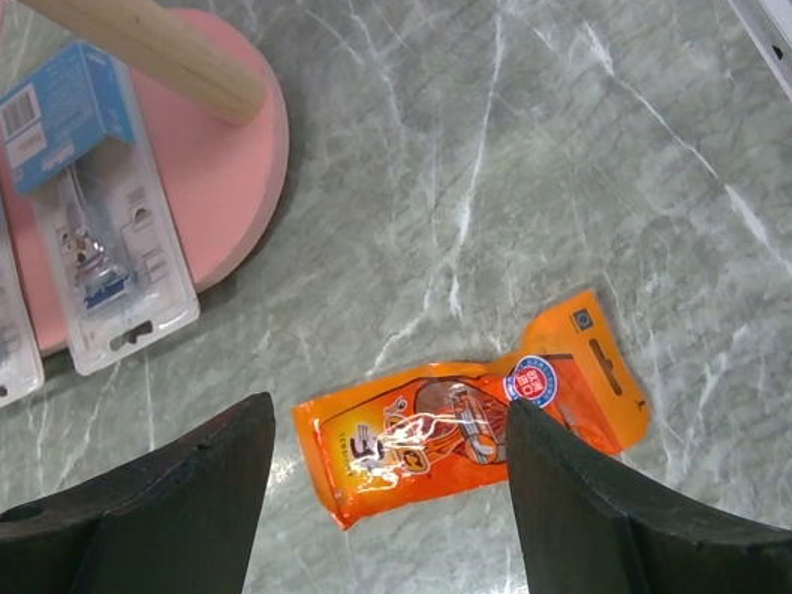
[request] which direction does the orange BiC packet @ (x=416, y=434) need to be dragged to reach the pink board @ (x=223, y=172), right or left?
[reply] left
[request] From the viewpoint of the camera, is the orange BiC packet @ (x=416, y=434) to the right or left of the wooden post @ (x=107, y=12)?
[reply] right
[request] In the displayed image, does the orange BiC packet @ (x=416, y=434) lie down or up relative to the wooden post @ (x=107, y=12)?
[reply] down
[request] Would a 40 cm advance along the gripper axis leave the fingertips short of the level of the wooden post @ (x=107, y=12)?
[reply] no
[request] For reaching the wooden post @ (x=107, y=12), does the pink board @ (x=223, y=172) go up or down in the picture?
[reply] up
